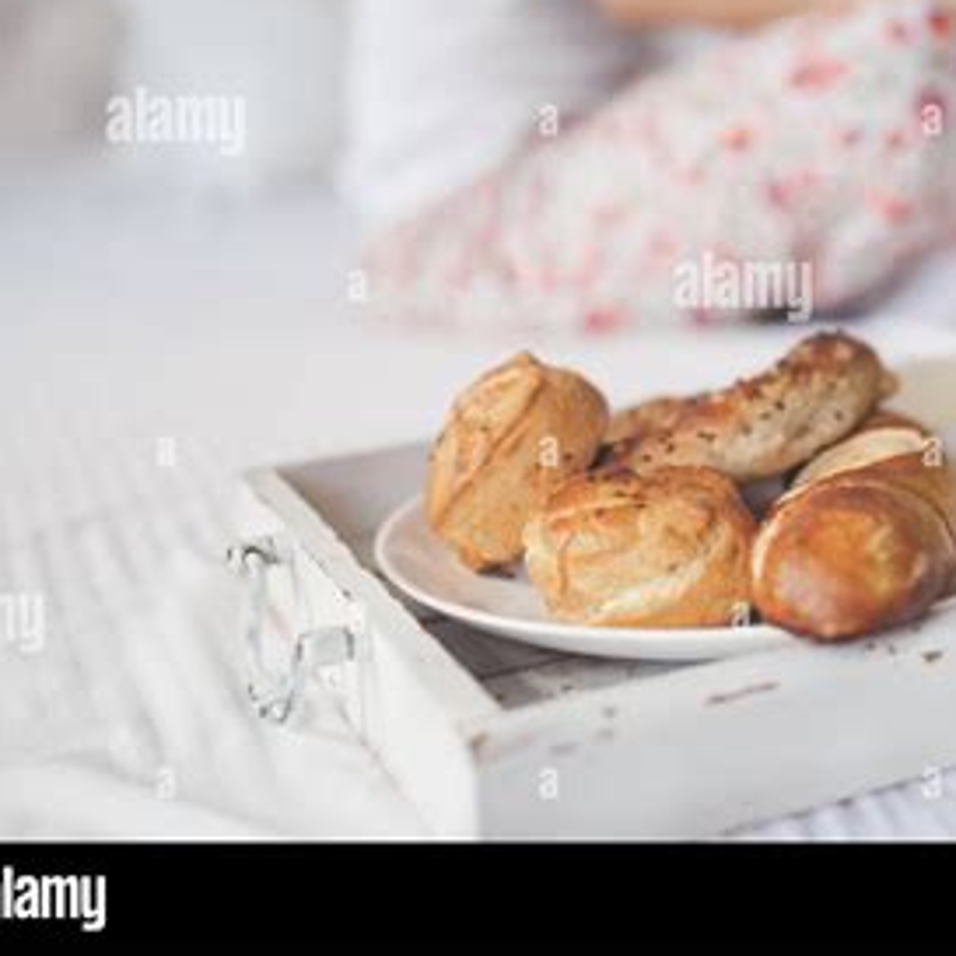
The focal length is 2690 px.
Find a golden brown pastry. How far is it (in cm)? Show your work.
Position in the image: (765, 414)
Edge pixels: (614, 463), (887, 372)
Apparent span = √((887 − 614)² + (463 − 372)²) = 288 px
True span ≈ 10.9 cm
Distance = focal length × true span ÷ apparent span = 2690 × 10.9 ÷ 288 = 101.8 cm
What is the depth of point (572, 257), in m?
1.596
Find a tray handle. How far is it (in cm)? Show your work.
Position in the image: (299, 656)
Edge pixels: (253, 537), (292, 712)
Apparent span = √((292 − 253)² + (712 − 537)²) = 179 px
True span ≈ 6.5 cm
Distance = focal length × true span ÷ apparent span = 2690 × 6.5 ÷ 179 = 97.7 cm
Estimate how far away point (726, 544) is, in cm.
92.7
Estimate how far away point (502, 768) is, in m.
0.853
